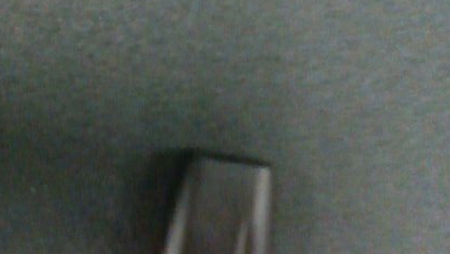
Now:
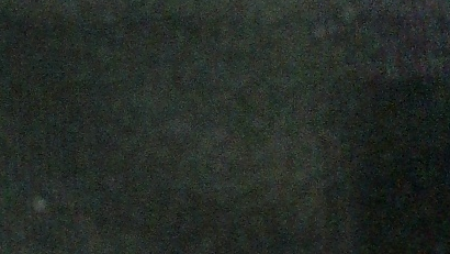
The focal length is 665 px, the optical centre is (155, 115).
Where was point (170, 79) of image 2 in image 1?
[70, 154]
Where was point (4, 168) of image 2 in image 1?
[23, 180]
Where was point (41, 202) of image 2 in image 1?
[33, 189]
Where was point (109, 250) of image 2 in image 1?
[53, 203]
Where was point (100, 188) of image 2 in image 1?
[50, 185]
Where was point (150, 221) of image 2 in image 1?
[65, 194]
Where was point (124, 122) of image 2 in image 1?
[57, 166]
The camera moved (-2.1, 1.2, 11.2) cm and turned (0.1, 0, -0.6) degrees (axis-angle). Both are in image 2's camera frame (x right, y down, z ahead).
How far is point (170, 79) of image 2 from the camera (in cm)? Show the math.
Same point in image 1: (70, 154)
Lens distortion: small
With the camera's turn undone = (70, 154) rotated by (-0.1, 0, 0.6) degrees = (70, 154)
Parallax in x = 70 - 170 = -100 px
Pixels from centre = 70 - 155 = -85 px
Depth = (focal length * move right - pixels from centre * move ahead) / parallax = (665 * (-2.1) - (-85) * 11.2) / (-100) = (-1396.5 - (-952)) / (-100) = -444.5 / (-100) = 4.4 cm
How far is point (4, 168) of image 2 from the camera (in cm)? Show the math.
Same point in image 1: (23, 180)
Lens distortion: small
With the camera's turn undone = (23, 180) rotated by (-0.1, 0, 0.6) degrees = (22, 180)
Parallax in x = 22 - 4 = 18 px
Pixels from centre = 22 - 155 = -133 px
Depth = (focal length * move right - pixels from centre * move ahead) / parallax = (665 * (-2.1) - (-133) * 11.2) / 18 = (-1396.5 - (-1489.6)) / 18 = 93.1 / 18 = 5.2 cm
